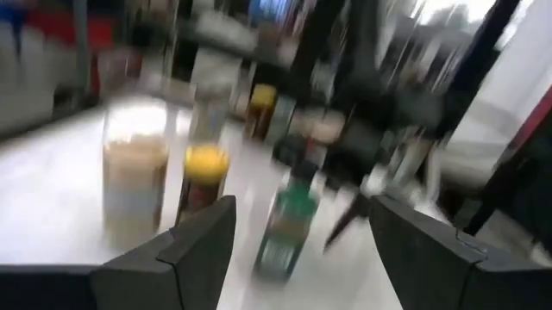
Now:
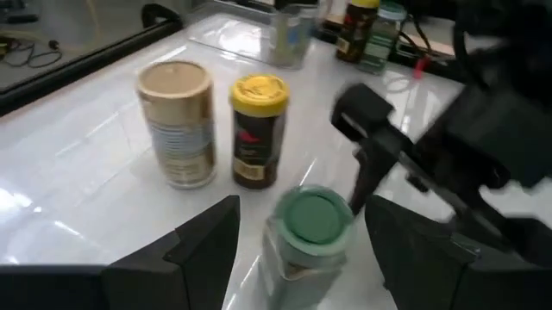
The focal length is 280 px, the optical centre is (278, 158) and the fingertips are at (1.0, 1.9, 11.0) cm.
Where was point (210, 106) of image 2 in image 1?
[165, 169]
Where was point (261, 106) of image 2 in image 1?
[211, 167]
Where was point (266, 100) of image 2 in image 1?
[214, 163]
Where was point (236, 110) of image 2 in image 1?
[190, 171]
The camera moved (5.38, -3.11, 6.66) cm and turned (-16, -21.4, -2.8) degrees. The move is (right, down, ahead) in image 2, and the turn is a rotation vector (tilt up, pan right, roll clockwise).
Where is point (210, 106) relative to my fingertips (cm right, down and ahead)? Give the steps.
Same point in image 1: (165, 169)
Lens distortion: small
Corrected for the turn = (165, 169) rotated by (16, 21.4, 2.8) degrees = (276, 88)
Shift in x = 276 − 210 = 66 px
Pixels from centre = 276 − 278 = -2 px
Depth = (focal length × move right − pixels from centre × move ahead) ÷ shift = (280 × 5.38 − (-2) × 6.66) ÷ 66 = (1506.4 − (-13.32)) ÷ 66 = 1519.72 ÷ 66 = 23.0 cm
Right of the camera = (x − centre x) × depth ÷ focal length = (210 − 278) × 23.0 ÷ 280 = -5.6 cm
Down from the camera = (y − centre y) × depth ÷ focal length = (106 − 158) × 23.0 ÷ 280 = -4.3 cm
Offset = (right, down, depth) − fingertips = (-5.6, -4.3, 23.0) − (1.0, 1.9, 11.0) = (-6.6, -6.2, 12.0) cm
Would the fingertips close on that exact spot? no
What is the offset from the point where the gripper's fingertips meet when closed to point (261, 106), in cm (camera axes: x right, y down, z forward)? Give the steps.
Same point in image 1: (211, 167)
Lens distortion: small
Corrected for the turn = (211, 167) rotated by (16, 21.4, 2.8) degrees = (319, 86)
Shift in x = 319 − 261 = 58 px
Pixels from centre = 319 − 278 = 41 px
Depth = (focal length × move right − pixels from centre × move ahead) ÷ shift = (280 × 5.38 − 41 × 6.66) ÷ 58 = (1506.4 − 273.06) ÷ 58 = 1233.34 ÷ 58 = 21.3 cm
Right of the camera = (x − centre x) × depth ÷ focal length = (261 − 278) × 21.3 ÷ 280 = -1.3 cm
Down from the camera = (y − centre y) × depth ÷ focal length = (106 − 158) × 21.3 ÷ 280 = -4.0 cm
Offset = (right, down, depth) − fingertips = (-1.3, -4.0, 21.3) − (1.0, 1.9, 11.0) = (-2.3, -5.9, 10.3) cm
Would the fingertips close on that exact spot? no
